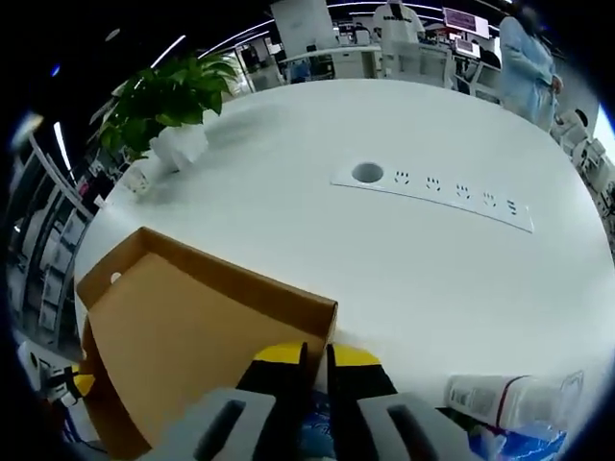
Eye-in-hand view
### How far away does point (x=470, y=258) sit from the point where this was shot (centimetres)?
It's about 16.3cm away.

### Distance between point (x=283, y=252) and point (x=179, y=266) please
I need it in centimetres.
Somewhere around 12.6cm.

### From where the camera sits, does point (x=360, y=80) lie nearer than point (x=283, y=252)? Return a boolean.
false

